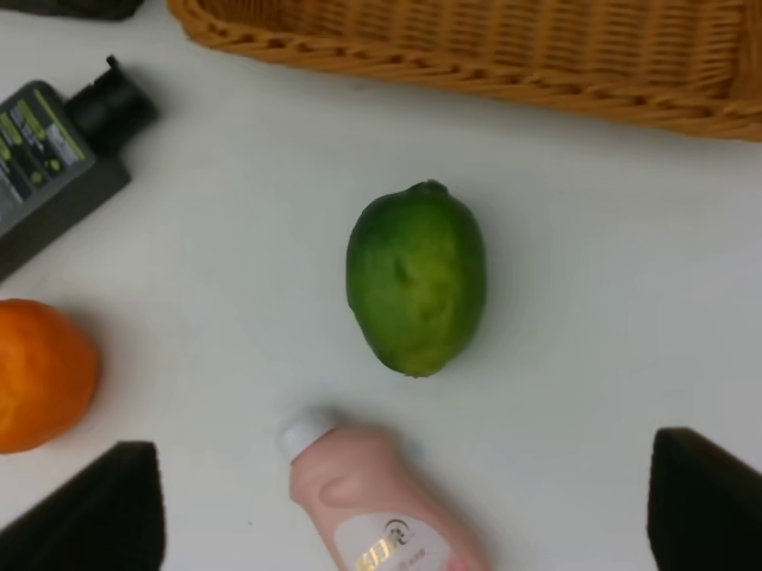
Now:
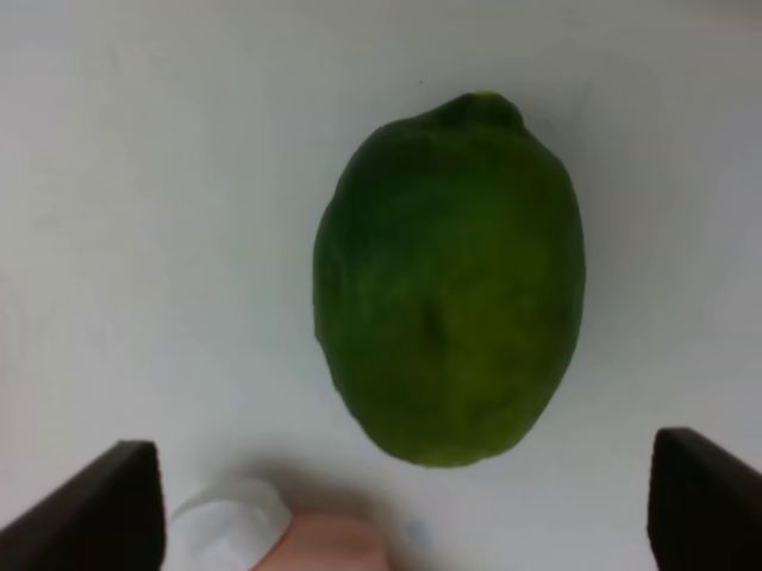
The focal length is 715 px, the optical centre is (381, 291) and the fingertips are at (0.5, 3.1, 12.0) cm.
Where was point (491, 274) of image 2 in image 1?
[426, 243]
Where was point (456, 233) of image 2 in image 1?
[409, 225]
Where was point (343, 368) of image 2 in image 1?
[359, 302]
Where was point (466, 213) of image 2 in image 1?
[413, 216]
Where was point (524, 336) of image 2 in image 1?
[445, 273]
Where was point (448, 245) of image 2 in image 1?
[404, 230]
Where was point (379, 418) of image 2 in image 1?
[379, 330]
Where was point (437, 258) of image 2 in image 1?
[399, 236]
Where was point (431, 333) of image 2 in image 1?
[398, 272]
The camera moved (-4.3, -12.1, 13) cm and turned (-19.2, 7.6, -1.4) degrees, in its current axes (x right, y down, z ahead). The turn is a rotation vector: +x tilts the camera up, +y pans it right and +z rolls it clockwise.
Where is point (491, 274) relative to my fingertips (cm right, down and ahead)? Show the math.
Match in image 1: (426, 243)
Lens distortion: small
With the camera's turn undone = (426, 243) rotated by (19.2, -7.6, 1.4) degrees = (334, -13)
Disparity in y = -13 - 274 = -287 px
Pixels from centre = -13 - 291 = -304 px
Depth = (focal length × move down - pixels from centre × move ahead) / disparity = (715 × (-12.1) - (-304) × 13) / (-287) = (-8651.5 - (-3952)) / (-287) = -4699.5 / (-287) = 16.4 cm
Right of the camera = (x - centre x) × depth / focal length = (491 - 381) × 16.4 / 715 = 2.5 cm
Down from the camera = (y - centre y) × depth / focal length = (274 - 291) × 16.4 / 715 = -0.4 cm
Offset = (right, down, depth) - fingertips = (2.5, -0.4, 16.4) - (0.5, 3.1, 12.0) = (2.0, -3.5, 4.4) cm
Between the fingers? no
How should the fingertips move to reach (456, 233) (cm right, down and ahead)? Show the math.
Match in image 1: (409, 225)
Lens distortion: small
With the camera's turn undone = (409, 225) rotated by (19.2, -7.6, 1.4) degrees = (316, -36)
Disparity in y = -36 - 233 = -269 px
Pixels from centre = -36 - 291 = -327 px
Depth = (focal length × move down - pixels from centre × move ahead) / disparity = (715 × (-12.1) - (-327) × 13) / (-269) = (-8651.5 - (-4251)) / (-269) = -4400.5 / (-269) = 16.4 cm
Right of the camera = (x - centre x) × depth / focal length = (456 - 381) × 16.4 / 715 = 1.7 cm
Down from the camera = (y - centre y) × depth / focal length = (233 - 291) × 16.4 / 715 = -1.3 cm
Offset = (right, down, depth) - fingertips = (1.7, -1.3, 16.4) - (0.5, 3.1, 12.0) = (1.2, -4.4, 4.4) cm
Between the fingers? no
